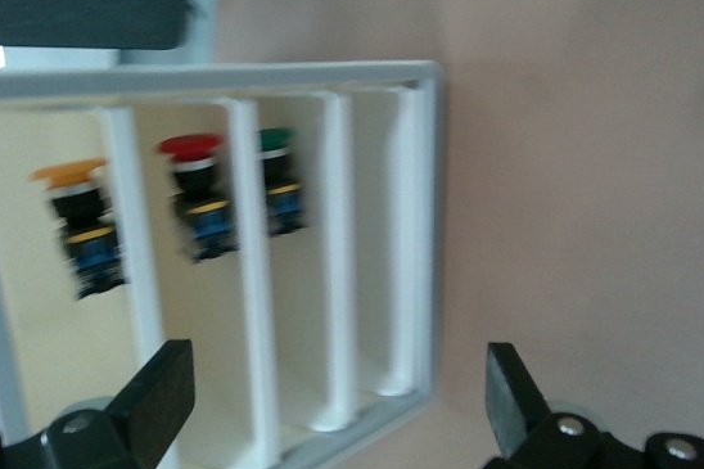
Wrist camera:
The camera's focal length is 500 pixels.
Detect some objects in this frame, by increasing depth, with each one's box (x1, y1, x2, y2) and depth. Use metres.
toy figure: [31, 158, 125, 299]; 0.284 m
toy figure: [158, 134, 238, 262]; 0.314 m
toy figure: [260, 128, 304, 235]; 0.373 m

